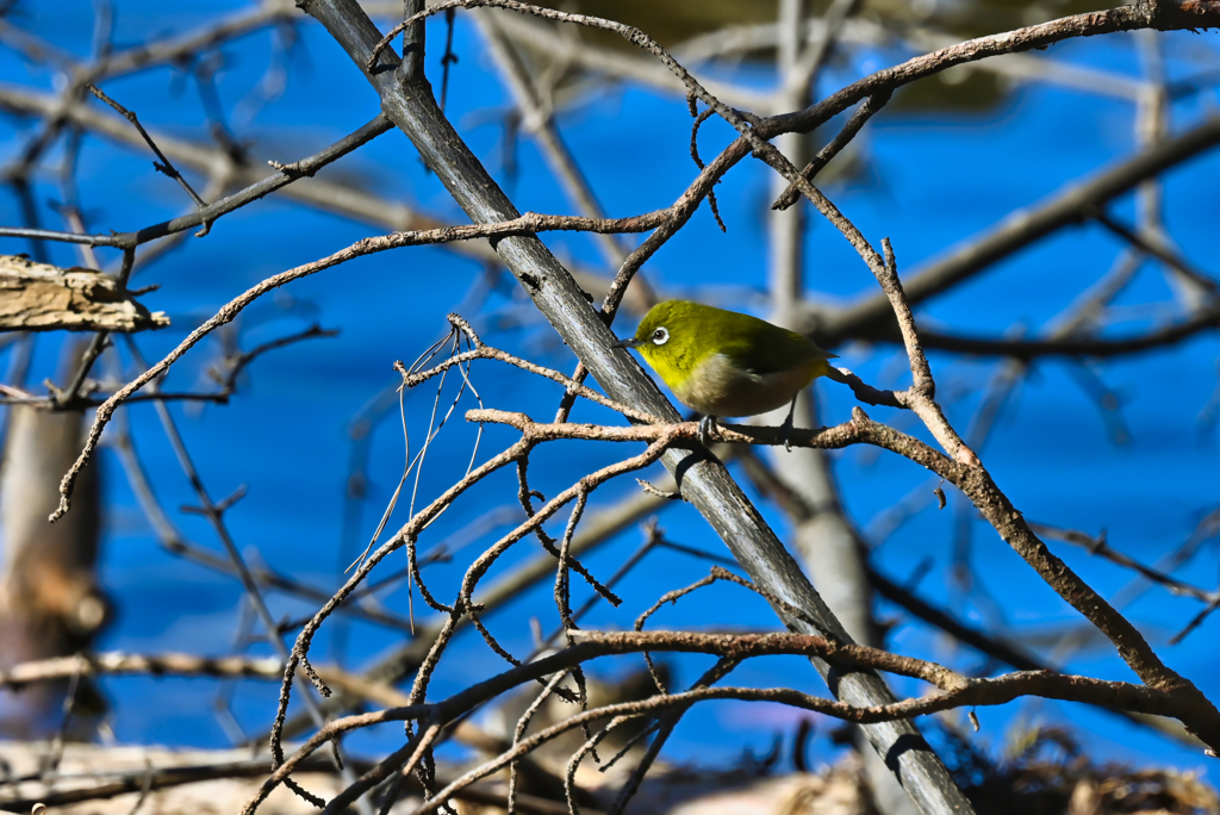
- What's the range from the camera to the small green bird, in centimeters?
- 57.6 cm.
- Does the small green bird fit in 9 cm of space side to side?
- Yes.
